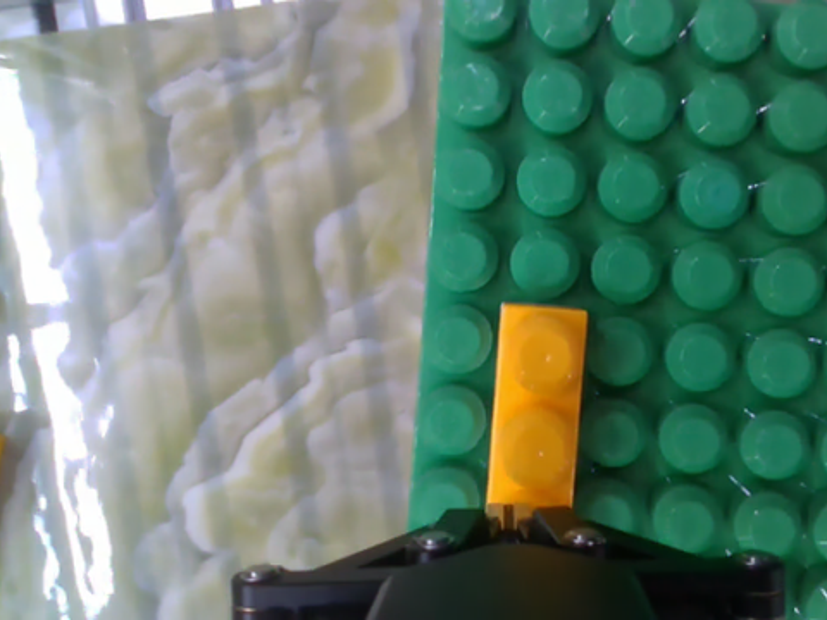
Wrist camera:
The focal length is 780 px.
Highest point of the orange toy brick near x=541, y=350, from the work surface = 3.9 in
